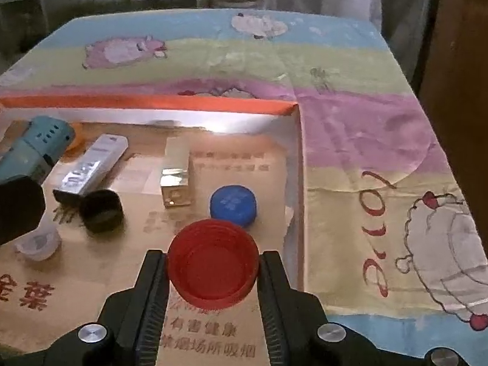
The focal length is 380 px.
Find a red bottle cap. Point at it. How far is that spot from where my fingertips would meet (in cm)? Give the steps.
Where the fingertips would meet: pixel (218, 268), depth ≈ 12.9 cm
Red bottle cap: pixel (214, 259), depth ≈ 12.1 cm
Forward = object depth - fingertip depth = 12.1 - 12.9 = -0.8 cm
Right of the fingertips ≈ -0.1 cm
Down from the fingertips ≈ -0.6 cm
Total distance = √(forward² + right² + down²) = √((-0.8)² + (-0.1)² + (-0.6)²) = 1.0 cm
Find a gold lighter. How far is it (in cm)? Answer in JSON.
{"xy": [177, 193], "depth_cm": 24.8}
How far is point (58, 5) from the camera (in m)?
1.778
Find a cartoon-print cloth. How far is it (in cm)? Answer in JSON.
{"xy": [392, 259], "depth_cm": 21.9}
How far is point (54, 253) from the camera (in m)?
0.230
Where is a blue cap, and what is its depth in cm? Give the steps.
Location: (234, 204)
Opposite edges: (211, 197), (257, 210)
Apparent size = √((257 - 211)² + (210 - 197)²) = 48 px
Actual size ≈ 3.0 cm
Distance = focal length × actual size / apparent size = 380 × 3.0 / 48 = 23.8 cm
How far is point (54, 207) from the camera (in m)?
0.258
